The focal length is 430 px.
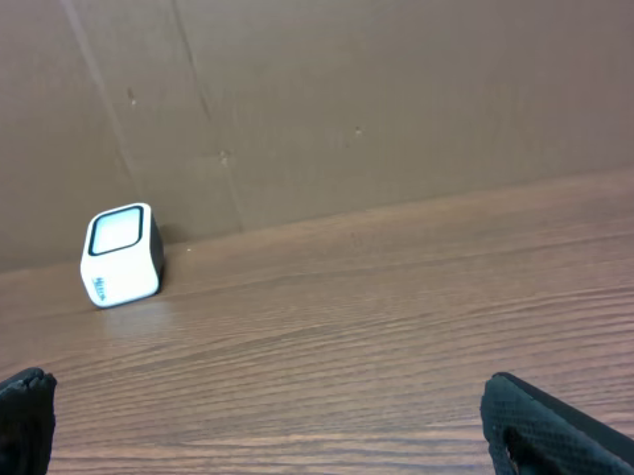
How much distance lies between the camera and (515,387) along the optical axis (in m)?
0.087

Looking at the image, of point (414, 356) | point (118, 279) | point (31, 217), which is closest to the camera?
point (414, 356)

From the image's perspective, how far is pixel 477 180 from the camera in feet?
1.976

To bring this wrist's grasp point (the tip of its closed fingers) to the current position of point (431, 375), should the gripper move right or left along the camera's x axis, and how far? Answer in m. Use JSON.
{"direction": "right", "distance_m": 0.094}

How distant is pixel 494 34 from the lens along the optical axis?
20.55 inches

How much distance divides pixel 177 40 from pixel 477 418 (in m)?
0.528

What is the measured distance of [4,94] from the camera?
1.875 feet

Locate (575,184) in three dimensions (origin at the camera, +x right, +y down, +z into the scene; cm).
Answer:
(32.3, -6.8, 56.8)

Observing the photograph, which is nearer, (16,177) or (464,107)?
(464,107)

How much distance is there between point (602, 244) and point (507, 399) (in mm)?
425

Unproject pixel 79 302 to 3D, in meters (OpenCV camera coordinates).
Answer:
(-0.319, 0.088, 0.547)

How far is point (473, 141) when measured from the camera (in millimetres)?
580

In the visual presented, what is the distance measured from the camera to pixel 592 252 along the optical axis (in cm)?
43.0

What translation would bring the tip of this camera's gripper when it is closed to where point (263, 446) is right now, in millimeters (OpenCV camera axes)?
(-29, 114, 206)

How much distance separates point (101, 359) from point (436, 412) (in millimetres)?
329

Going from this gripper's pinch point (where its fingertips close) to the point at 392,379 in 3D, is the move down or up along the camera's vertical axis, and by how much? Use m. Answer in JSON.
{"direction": "down", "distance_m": 0.075}

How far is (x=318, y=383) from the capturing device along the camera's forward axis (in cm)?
34.5

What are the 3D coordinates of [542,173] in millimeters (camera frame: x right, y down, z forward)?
(297, -85, 594)

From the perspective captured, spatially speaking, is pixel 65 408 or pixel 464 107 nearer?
pixel 65 408

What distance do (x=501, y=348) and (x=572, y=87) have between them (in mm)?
376

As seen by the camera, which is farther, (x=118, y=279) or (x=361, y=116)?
(x=361, y=116)

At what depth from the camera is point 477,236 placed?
0.500 m

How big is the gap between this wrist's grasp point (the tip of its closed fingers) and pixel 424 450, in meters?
0.223

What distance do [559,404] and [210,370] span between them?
34.5cm

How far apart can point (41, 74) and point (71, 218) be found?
221 mm

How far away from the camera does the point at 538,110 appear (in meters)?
0.559

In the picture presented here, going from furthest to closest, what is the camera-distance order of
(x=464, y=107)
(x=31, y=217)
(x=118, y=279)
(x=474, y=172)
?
(x=31, y=217), (x=474, y=172), (x=464, y=107), (x=118, y=279)
